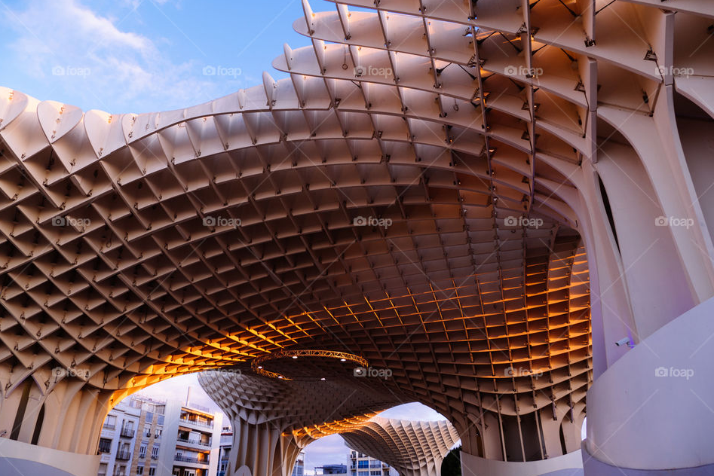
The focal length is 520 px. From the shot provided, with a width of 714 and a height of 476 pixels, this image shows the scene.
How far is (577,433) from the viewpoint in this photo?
48.7m

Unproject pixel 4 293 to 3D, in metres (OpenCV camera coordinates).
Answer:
(-21.65, 3.40, 31.78)

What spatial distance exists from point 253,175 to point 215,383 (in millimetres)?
57037

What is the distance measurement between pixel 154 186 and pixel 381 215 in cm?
1287

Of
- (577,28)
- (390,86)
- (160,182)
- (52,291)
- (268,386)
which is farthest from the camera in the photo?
(268,386)

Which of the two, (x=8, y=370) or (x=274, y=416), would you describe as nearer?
(x=8, y=370)

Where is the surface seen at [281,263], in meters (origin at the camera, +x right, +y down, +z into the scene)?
(-5.26, 1.76, 36.11)

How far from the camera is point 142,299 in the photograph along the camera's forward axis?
36408 mm

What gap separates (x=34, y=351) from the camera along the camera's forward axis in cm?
3567

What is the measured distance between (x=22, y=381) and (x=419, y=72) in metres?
33.2

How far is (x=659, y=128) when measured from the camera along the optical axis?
1235cm

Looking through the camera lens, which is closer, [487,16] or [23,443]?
[487,16]

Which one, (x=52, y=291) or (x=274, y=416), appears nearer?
(x=52, y=291)

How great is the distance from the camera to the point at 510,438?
50343mm

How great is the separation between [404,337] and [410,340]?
0.84 m

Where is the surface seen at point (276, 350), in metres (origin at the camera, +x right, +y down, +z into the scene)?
(-7.90, 11.04, 50.70)

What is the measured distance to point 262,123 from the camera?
2479 centimetres

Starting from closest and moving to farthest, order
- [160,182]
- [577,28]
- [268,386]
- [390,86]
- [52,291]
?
[577,28]
[390,86]
[160,182]
[52,291]
[268,386]

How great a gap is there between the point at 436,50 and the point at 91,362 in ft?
118

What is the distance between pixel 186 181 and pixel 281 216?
565 centimetres

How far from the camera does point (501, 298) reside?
39039 mm

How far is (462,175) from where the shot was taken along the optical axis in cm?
2586

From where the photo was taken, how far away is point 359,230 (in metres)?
32.9
